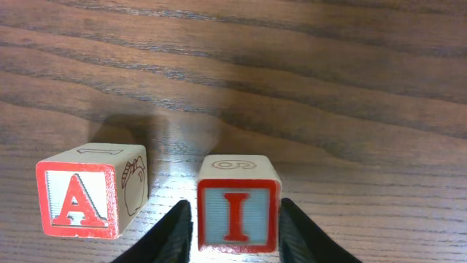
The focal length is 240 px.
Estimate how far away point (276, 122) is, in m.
0.110
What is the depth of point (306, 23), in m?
0.102
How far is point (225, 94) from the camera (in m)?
0.109
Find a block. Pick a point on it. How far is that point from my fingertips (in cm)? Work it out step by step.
Where the fingertips would meet: pixel (230, 217), depth ≈ 9.5 cm
Block: pixel (93, 177), depth ≈ 8.6 cm
Ahead = object depth − fingertip depth = 8.6 − 9.5 = -0.9 cm
Right of the fingertips ≈ -5.0 cm
Down from the fingertips ≈ -1.8 cm
Straight-line distance = √(ahead² + right² + down²) = √((-0.9)² + (-5.0)² + (-1.8)²) = 5.4 cm
